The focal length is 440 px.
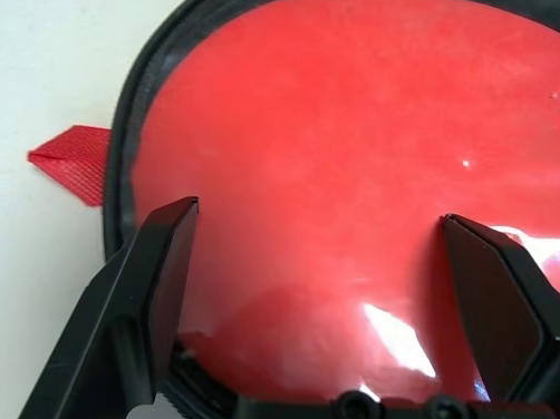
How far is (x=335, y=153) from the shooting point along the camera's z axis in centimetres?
12.9

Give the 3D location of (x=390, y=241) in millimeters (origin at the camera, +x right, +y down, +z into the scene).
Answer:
(31, 9, 121)

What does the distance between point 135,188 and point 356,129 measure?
0.067 meters

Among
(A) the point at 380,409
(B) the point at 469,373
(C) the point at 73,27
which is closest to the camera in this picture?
(A) the point at 380,409

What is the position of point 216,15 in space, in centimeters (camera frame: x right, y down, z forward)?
(-2.0, -6.3, 14.1)

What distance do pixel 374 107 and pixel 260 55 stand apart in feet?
0.128

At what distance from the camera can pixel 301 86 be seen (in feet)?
0.442

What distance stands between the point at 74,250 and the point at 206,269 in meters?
0.045

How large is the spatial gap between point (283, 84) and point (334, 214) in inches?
1.72

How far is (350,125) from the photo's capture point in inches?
5.18

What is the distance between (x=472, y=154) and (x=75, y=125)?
0.126 meters

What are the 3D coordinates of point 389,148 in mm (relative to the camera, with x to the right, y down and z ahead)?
(32, -18, 130)

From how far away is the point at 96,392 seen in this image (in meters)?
0.072

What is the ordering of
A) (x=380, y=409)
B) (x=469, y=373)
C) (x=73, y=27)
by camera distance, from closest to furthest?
(x=380, y=409), (x=469, y=373), (x=73, y=27)

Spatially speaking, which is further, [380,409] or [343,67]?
[343,67]

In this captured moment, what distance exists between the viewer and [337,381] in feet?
0.365

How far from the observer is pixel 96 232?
0.136 m

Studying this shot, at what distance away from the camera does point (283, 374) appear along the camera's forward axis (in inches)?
4.42

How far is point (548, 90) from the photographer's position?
13.9 centimetres

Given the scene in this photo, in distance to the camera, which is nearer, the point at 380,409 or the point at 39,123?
the point at 380,409

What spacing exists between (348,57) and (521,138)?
5.9cm

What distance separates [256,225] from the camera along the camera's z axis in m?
0.122

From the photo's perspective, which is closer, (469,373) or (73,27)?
(469,373)
